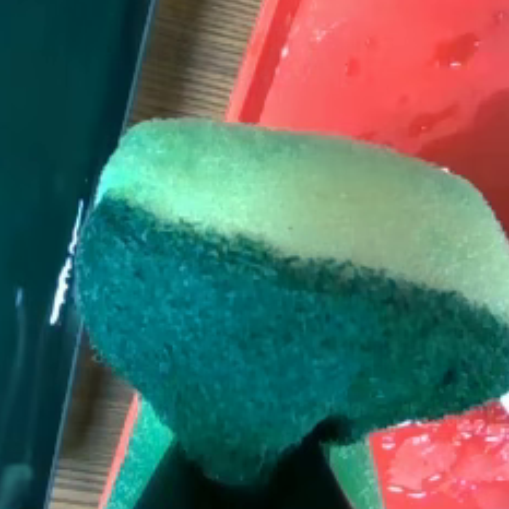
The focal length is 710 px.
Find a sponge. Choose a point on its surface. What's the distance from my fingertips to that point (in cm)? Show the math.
Where the fingertips would meet: at (241, 454), depth: about 9.5 cm
Sponge: at (306, 306), depth: about 7.2 cm
Ahead = object depth - fingertip depth = 7.2 - 9.5 = -2.3 cm
Right of the fingertips: about 0.7 cm
Down from the fingertips: about -2.3 cm
Distance = sqrt(ahead^2 + right^2 + down^2) = sqrt((-2.3)^2 + 0.7^2 + (-2.3)^2) = 3.3 cm
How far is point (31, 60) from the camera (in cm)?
21.1
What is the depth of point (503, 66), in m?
0.228
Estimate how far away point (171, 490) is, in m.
0.072
